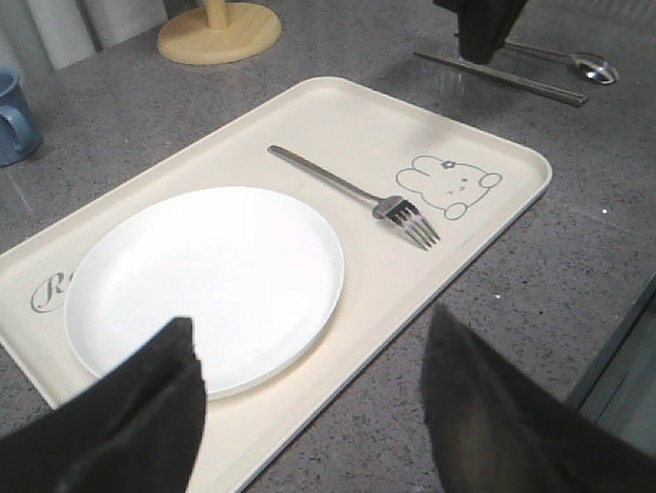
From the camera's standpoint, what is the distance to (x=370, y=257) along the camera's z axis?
1.368ft

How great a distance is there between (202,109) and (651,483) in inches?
22.74

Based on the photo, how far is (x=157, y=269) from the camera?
1.400ft

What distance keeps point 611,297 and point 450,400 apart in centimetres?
30.9

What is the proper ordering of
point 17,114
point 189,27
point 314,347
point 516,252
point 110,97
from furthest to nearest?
1. point 189,27
2. point 110,97
3. point 17,114
4. point 516,252
5. point 314,347

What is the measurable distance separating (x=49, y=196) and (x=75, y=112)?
0.483ft

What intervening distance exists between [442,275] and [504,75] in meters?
0.27

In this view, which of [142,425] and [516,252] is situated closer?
[142,425]

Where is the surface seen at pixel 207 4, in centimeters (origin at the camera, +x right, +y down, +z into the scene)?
(-14.9, -29.9, 72.3)

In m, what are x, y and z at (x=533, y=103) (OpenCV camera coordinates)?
(0.185, -0.129, 0.537)

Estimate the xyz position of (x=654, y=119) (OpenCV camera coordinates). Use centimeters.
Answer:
(27.2, -10.6, 50.0)

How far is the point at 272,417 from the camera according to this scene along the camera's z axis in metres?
0.34

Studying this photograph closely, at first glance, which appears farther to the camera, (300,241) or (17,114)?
(17,114)

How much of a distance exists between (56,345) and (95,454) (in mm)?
352

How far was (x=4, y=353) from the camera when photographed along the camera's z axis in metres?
0.39

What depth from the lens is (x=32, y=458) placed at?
2.72 inches

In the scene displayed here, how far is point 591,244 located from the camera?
1.338ft

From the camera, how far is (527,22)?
0.66 m

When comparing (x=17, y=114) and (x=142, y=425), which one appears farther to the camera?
(x=17, y=114)

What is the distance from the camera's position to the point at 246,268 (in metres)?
0.42

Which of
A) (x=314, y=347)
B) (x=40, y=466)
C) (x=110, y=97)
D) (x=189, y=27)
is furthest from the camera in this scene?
(x=189, y=27)

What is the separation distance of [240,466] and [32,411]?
0.14 metres

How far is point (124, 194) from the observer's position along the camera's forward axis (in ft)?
1.62
